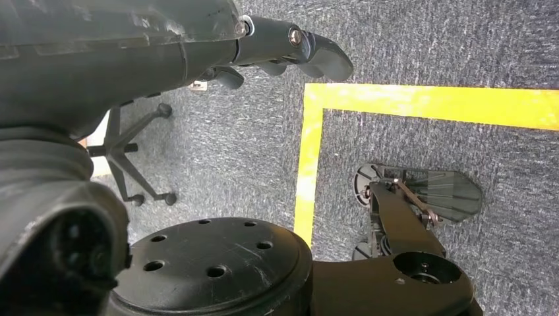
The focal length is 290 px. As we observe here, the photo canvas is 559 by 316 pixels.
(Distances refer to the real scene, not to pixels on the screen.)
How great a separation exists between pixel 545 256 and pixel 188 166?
39.16 inches

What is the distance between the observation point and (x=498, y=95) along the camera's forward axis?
441mm

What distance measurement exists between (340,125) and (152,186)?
3.224 feet

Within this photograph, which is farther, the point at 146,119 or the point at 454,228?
the point at 146,119

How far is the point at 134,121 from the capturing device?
128.0cm

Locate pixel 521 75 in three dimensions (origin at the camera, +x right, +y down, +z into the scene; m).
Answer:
(0.362, -0.121, 0.422)

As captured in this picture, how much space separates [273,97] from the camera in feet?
2.480

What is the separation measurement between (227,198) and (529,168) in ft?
2.519

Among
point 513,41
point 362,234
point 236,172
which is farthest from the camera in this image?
point 236,172

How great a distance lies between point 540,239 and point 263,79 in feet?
2.145

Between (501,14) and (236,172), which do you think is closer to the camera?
(501,14)

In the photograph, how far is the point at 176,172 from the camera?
1.140m

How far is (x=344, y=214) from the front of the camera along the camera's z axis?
659 millimetres

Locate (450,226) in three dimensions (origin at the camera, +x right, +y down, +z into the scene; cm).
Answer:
(30.6, 12.8, 50.6)

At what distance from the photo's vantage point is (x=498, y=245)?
0.466 m

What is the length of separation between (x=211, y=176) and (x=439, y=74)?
29.41 inches

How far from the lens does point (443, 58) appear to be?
0.483 meters

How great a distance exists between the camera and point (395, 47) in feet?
1.748

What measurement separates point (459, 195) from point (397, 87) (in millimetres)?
223

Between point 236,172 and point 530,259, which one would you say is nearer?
point 530,259

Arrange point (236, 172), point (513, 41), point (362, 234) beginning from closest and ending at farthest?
1. point (513, 41)
2. point (362, 234)
3. point (236, 172)

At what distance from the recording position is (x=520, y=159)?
433mm

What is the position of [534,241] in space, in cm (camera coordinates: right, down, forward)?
(39.5, 13.3, 43.7)
